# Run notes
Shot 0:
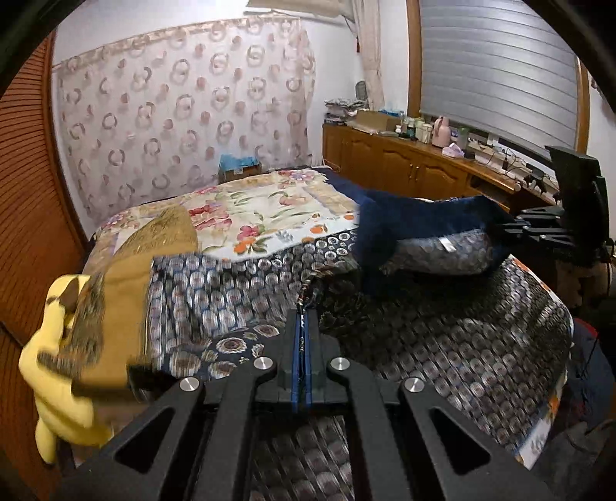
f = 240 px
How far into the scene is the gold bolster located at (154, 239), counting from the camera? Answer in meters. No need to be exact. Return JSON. {"result_m": 0.3}
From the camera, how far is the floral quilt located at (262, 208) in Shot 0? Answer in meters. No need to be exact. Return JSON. {"result_m": 1.0}
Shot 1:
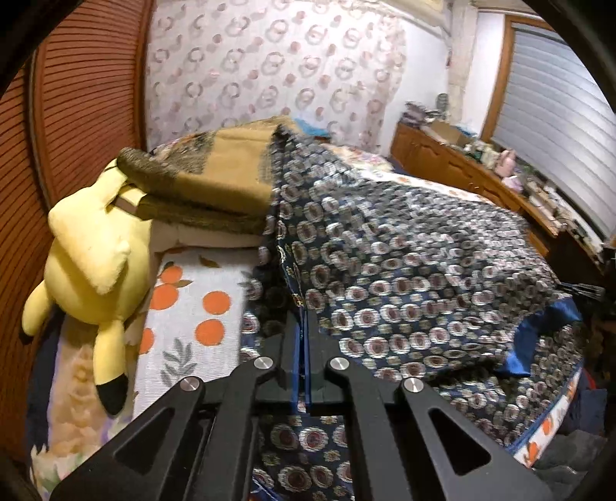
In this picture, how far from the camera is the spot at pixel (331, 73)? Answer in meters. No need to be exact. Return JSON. {"result_m": 1.5}
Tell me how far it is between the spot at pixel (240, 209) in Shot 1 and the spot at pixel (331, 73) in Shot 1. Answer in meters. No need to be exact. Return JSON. {"result_m": 2.0}
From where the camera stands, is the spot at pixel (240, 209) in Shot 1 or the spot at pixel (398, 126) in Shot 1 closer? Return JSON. {"result": "spot at pixel (240, 209) in Shot 1"}
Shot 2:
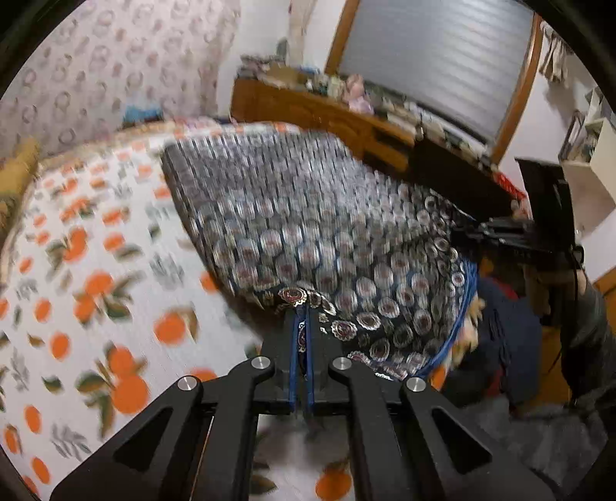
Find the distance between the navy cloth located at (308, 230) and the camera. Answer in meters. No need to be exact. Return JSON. {"result_m": 0.2}
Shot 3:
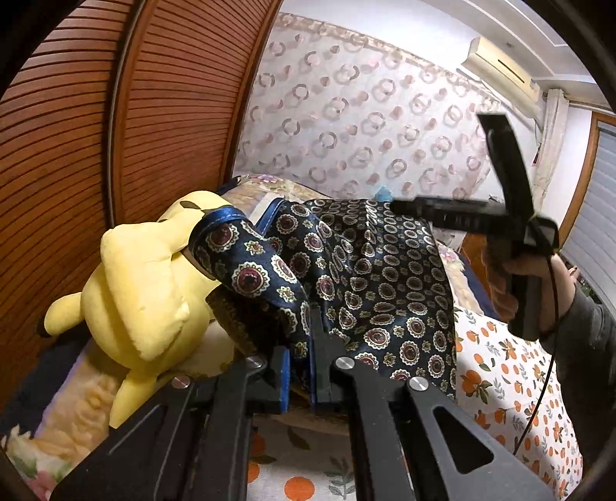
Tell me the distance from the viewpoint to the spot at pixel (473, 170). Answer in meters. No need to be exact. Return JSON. {"result_m": 1.5}
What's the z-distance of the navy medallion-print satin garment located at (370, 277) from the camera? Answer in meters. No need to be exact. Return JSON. {"result_m": 0.2}
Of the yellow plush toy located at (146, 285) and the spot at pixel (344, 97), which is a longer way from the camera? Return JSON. {"result": "spot at pixel (344, 97)"}
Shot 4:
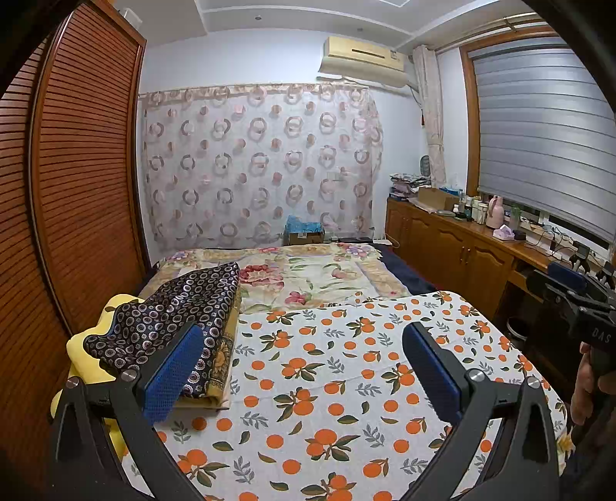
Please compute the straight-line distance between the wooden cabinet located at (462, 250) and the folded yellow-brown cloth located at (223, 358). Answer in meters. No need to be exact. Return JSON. {"result_m": 1.6}
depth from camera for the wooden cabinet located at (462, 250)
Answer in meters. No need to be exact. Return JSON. {"result_m": 1.3}
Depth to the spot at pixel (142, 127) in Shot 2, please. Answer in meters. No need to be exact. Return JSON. {"result_m": 0.9}
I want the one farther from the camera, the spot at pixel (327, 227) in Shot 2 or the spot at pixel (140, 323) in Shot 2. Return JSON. {"result": "spot at pixel (327, 227) in Shot 2"}
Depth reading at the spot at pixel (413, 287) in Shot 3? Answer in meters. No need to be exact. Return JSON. {"result_m": 0.2}
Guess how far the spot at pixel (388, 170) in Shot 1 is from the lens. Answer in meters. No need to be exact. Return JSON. {"result_m": 1.2}
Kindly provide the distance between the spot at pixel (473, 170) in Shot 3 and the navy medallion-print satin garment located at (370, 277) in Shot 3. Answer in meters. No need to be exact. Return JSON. {"result_m": 2.1}
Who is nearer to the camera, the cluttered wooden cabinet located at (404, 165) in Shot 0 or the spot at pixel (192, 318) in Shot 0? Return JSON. {"result": "spot at pixel (192, 318) in Shot 0"}
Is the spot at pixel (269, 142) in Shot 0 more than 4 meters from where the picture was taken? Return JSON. {"result": false}
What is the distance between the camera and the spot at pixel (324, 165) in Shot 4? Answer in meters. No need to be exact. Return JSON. {"result_m": 1.9}
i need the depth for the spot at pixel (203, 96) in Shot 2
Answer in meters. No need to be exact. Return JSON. {"result_m": 1.5}
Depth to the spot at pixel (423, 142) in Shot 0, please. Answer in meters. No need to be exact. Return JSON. {"result_m": 1.4}
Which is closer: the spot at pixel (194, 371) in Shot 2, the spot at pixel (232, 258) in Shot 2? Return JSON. {"result": "spot at pixel (194, 371) in Shot 2"}
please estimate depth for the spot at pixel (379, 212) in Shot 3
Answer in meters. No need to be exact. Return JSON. {"result_m": 0.2}
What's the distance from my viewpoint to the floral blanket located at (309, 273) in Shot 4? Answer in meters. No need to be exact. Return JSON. {"result_m": 1.2}
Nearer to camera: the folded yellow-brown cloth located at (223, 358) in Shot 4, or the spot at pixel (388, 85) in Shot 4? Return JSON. {"result": "folded yellow-brown cloth located at (223, 358) in Shot 4"}
